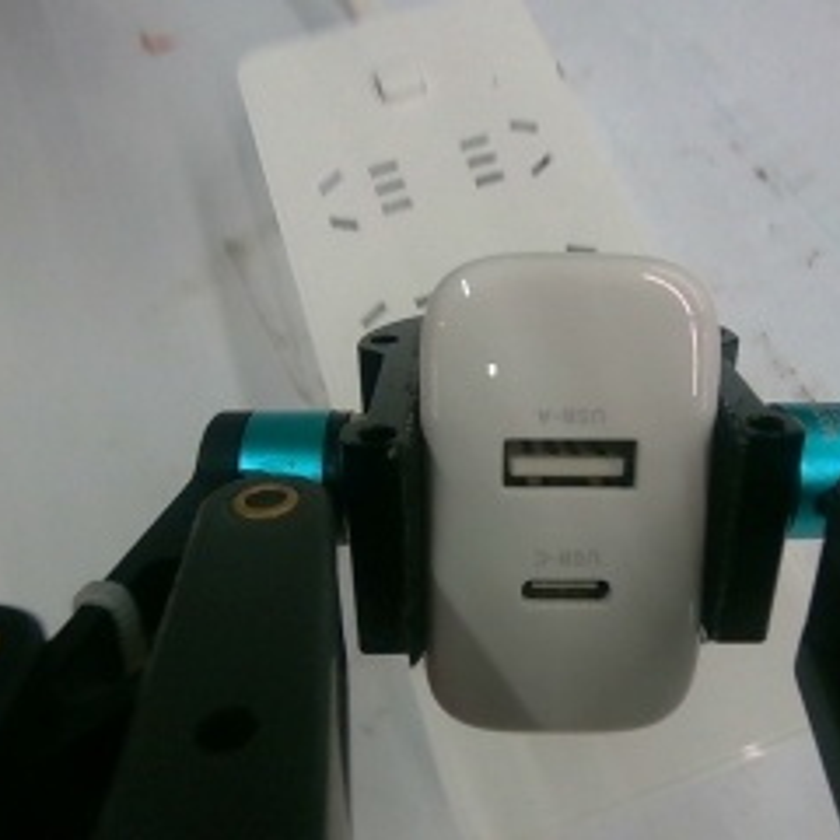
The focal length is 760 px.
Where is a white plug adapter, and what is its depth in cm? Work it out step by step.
Location: (568, 337)
Edge pixels: (570, 257), (570, 729)
Size in the image = 729 - 257 = 472 px
Physical size ≈ 6.0 cm
Distance = focal length · physical size / size in the image = 760 · 6.0 / 472 = 9.7 cm
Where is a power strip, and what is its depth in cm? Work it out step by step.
Location: (435, 166)
Edge pixels: (284, 240), (568, 88)
Size in the image = √((568 - 284)² + (240 - 88)²) = 322 px
Physical size ≈ 8.8 cm
Distance = focal length · physical size / size in the image = 760 · 8.8 / 322 = 20.8 cm
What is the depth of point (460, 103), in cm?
20.8
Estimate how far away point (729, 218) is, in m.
0.23
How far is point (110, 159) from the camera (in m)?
0.24
